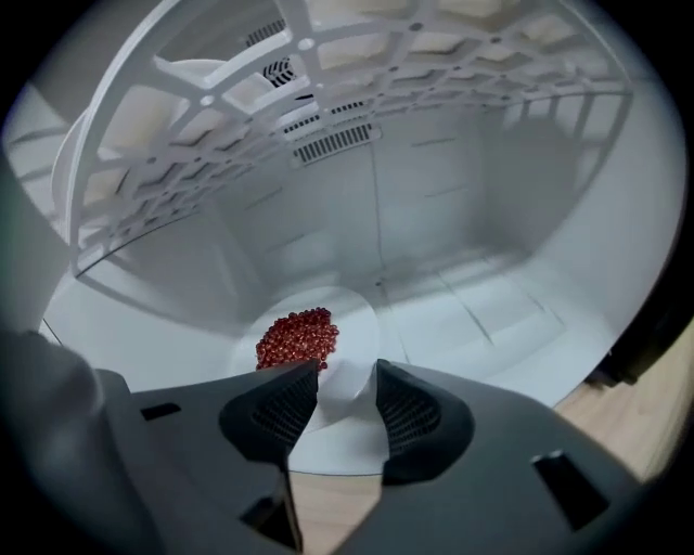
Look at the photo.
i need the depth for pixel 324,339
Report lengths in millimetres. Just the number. 146
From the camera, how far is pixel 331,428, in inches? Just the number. 3.3
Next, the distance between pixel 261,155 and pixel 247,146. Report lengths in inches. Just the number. 0.8
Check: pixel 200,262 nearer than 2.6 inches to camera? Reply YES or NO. NO
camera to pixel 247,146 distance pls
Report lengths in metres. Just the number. 0.132
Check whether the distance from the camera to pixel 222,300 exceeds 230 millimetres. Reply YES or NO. NO
